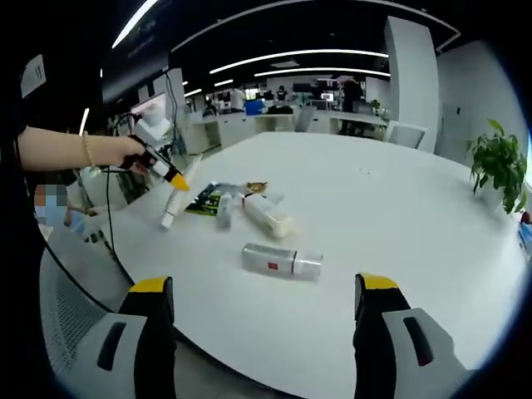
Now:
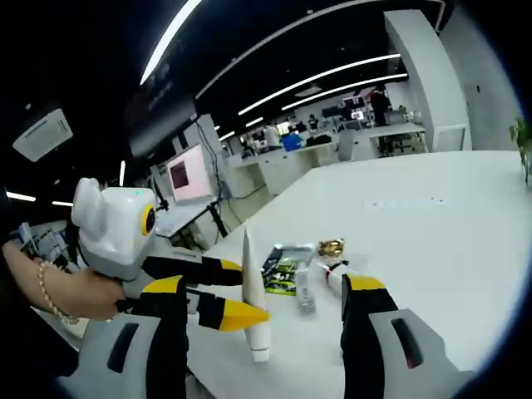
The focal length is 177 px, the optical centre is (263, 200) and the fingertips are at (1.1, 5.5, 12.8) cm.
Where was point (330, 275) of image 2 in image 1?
[245, 201]
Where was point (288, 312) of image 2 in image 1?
[208, 227]
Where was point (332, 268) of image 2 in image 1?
[247, 195]
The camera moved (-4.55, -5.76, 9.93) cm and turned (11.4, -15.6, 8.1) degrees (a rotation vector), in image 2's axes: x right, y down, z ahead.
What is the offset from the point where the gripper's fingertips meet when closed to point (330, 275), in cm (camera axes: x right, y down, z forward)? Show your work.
In image 1: (245, 201)
Lens distortion: too large to triangulate
Depth by eye ≈ 26.5 cm
Right of the camera ≈ 11.4 cm
Down from the camera ≈ 12.7 cm
Offset = (right, down, depth) - fingertips = (11.4, 12.7, 26.5) - (1.1, 5.5, 12.8) = (10.3, 7.2, 13.7) cm
Would closing now pinch that exact spot? no
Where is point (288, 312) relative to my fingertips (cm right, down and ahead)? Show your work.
In image 1: (208, 227)
Lens distortion: too large to triangulate
Depth by eye ≈ 26.1 cm
Right of the camera ≈ 4.5 cm
Down from the camera ≈ 19.6 cm
Offset = (right, down, depth) - fingertips = (4.5, 19.6, 26.1) - (1.1, 5.5, 12.8) = (3.4, 14.1, 13.3) cm
Would closing now pinch that exact spot? no
